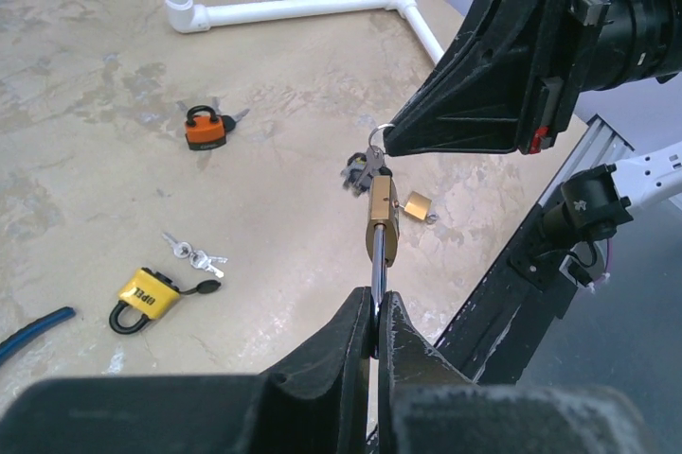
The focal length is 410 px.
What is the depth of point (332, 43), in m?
0.65
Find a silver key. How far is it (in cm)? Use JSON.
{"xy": [182, 250], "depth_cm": 46.1}
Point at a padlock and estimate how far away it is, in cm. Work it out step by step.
Location: (205, 128)
Edges: (185, 127), (224, 127)
Size in pixels = 224 - 185 = 39 px
Real size ≈ 4.4 cm
Distance from the camera = focal length × real size / size in pixels = 410 × 4.4 / 39 = 46.3 cm
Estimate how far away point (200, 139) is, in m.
0.49
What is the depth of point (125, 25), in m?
0.55
